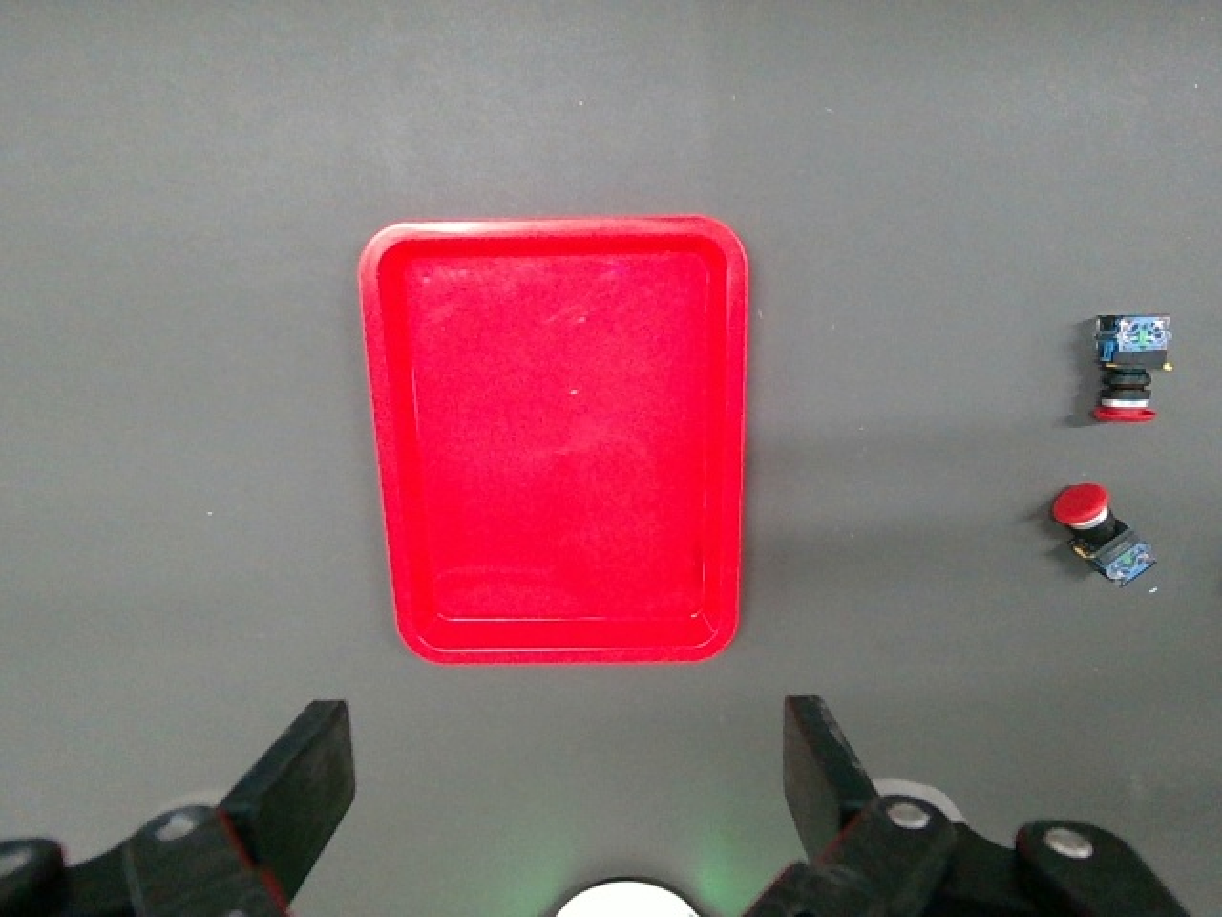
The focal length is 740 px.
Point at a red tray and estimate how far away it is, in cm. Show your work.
Location: (554, 440)
Edge pixels: (554, 221), (557, 662)
Apparent span = sqrt((557 - 554)^2 + (662 - 221)^2) = 441 px
True span: about 33.2 cm
Distance from the camera = focal length * true span / apparent span = 740 * 33.2 / 441 = 55.7 cm
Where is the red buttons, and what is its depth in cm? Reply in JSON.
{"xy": [1098, 526], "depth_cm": 55.1}
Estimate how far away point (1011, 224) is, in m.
0.517
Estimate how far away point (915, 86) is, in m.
0.493
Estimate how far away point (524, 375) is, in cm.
54.8
